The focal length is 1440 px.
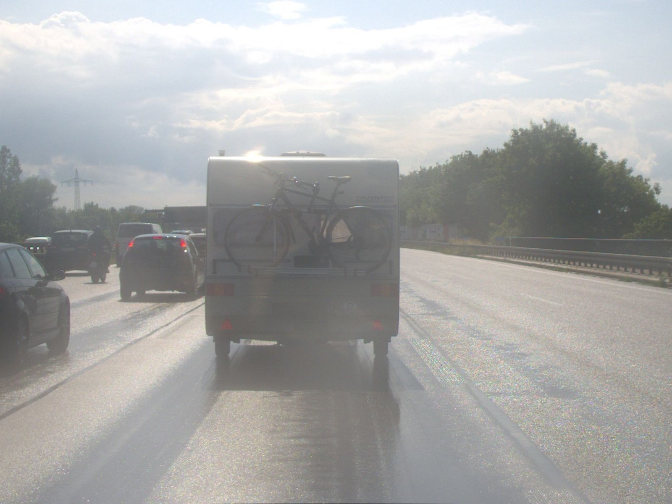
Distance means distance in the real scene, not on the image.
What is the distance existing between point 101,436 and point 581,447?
354cm

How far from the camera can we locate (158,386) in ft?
46.0

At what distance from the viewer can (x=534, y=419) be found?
38.5 feet

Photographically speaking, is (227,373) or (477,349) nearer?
(227,373)

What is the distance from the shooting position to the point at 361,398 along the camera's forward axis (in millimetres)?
15625

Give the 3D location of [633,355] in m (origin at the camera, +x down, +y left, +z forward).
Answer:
(1.27, -3.67, 17.76)

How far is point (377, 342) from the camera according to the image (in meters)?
16.0

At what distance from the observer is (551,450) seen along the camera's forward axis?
10.1 m

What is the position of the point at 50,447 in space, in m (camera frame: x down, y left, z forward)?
(1.35, 1.99, 9.98)

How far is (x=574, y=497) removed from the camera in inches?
324

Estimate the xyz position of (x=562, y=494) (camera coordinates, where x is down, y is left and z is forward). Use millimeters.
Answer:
(1386, -1301, 8302)

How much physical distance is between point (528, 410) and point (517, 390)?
57.2 inches

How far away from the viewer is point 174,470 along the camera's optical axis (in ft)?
29.9

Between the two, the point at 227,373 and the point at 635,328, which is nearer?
the point at 227,373

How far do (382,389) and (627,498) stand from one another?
7.55m

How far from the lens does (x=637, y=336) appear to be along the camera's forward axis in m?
20.8

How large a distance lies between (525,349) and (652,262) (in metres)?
31.1

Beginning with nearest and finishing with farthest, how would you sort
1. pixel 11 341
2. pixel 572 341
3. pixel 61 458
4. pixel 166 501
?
pixel 166 501
pixel 61 458
pixel 11 341
pixel 572 341

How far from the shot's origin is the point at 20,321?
49.0 ft

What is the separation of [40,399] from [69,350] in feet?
15.2

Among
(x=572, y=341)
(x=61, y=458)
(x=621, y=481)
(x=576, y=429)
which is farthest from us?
(x=572, y=341)

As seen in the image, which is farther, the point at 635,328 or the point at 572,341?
the point at 635,328

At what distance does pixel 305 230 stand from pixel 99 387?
3.03 m
